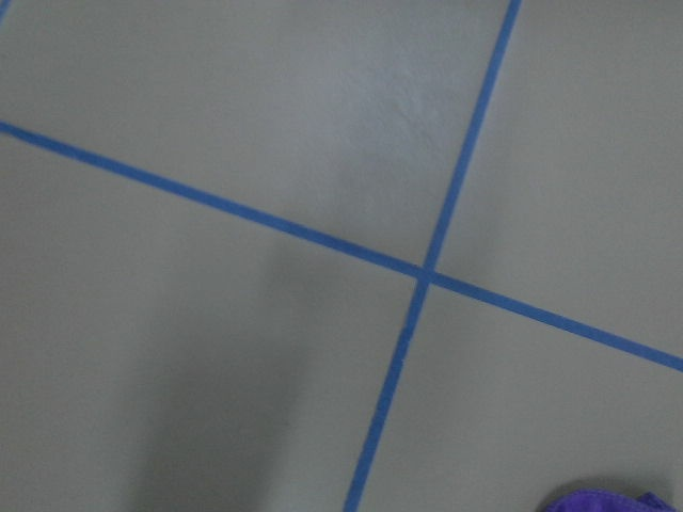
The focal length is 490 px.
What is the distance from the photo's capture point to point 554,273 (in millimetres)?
387

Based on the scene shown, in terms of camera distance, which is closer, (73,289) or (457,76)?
(73,289)

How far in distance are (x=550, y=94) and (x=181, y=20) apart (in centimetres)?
31.3

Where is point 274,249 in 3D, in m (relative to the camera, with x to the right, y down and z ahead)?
(-0.052, -0.004, 0.374)

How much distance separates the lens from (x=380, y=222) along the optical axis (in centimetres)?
38.4

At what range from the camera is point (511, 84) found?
16.39 inches

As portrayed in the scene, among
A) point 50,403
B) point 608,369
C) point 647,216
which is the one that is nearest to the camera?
point 50,403

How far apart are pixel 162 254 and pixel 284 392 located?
0.445 ft

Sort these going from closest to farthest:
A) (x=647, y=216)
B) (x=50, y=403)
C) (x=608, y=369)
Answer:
(x=50, y=403), (x=608, y=369), (x=647, y=216)

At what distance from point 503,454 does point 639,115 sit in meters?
0.304

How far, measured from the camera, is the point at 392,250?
38.1 cm

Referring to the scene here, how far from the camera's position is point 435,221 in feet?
1.273

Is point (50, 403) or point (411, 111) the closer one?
point (50, 403)

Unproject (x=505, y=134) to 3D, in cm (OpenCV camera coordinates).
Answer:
(13.4, -9.9, 40.7)

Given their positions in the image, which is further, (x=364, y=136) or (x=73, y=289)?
(x=364, y=136)

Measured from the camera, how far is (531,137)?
16.07 inches

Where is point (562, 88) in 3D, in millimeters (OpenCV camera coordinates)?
(187, -142, 419)

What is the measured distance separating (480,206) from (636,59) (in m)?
0.202

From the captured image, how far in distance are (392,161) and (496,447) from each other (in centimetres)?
23.0

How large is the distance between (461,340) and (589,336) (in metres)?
0.101

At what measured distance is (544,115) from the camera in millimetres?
413

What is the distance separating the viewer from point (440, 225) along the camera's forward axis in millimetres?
388

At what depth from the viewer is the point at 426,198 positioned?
0.391 m
